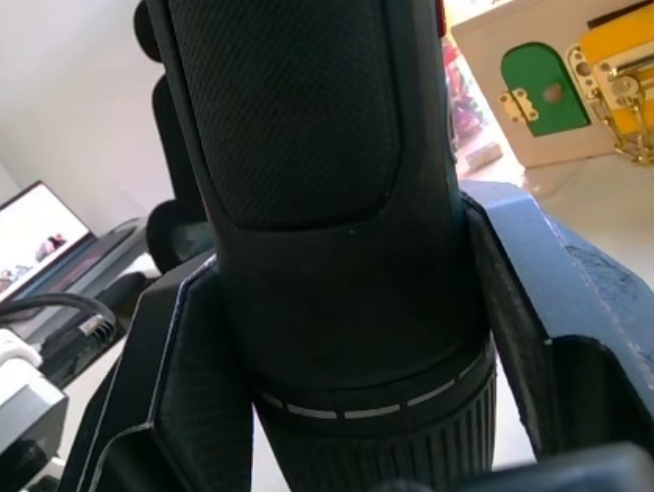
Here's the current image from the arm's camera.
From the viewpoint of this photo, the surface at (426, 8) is 6 cm away.
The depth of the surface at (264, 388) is 8 cm.
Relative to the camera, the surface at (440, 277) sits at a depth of 8 cm.
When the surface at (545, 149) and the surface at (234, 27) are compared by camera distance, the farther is the surface at (545, 149).
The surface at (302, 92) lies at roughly 6 cm from the camera.
